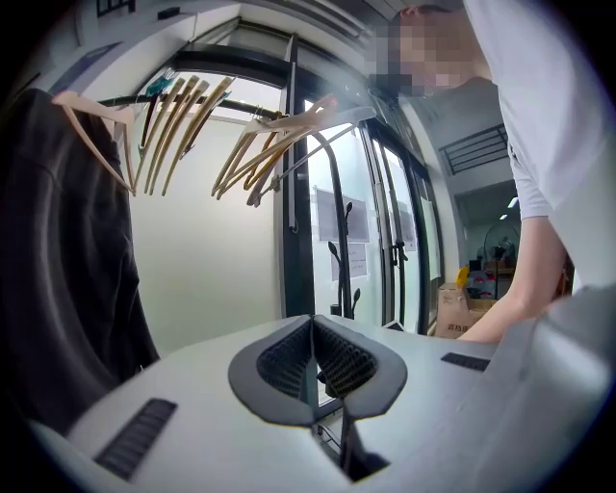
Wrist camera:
The spot at pixel x=326, y=363 is at a depth of 85 millimetres.
Of the spot at pixel x=420, y=129 and the spot at pixel x=265, y=166, the one with the larger depth is the spot at pixel x=420, y=129.
The direct distance between the spot at pixel x=185, y=218 and the spot at pixel x=326, y=363 works out to 676 millimetres.
The camera depth at the spot at pixel x=234, y=319 is 528 millimetres.
The spot at pixel x=185, y=218 appears at a camera distance of 477 millimetres.
Between the spot at pixel x=268, y=350 and the spot at pixel x=407, y=174, the one lying at greater depth is the spot at pixel x=407, y=174.
The distance of the spot at pixel x=265, y=166 from the spot at pixel x=268, y=350 is about 417 millimetres.
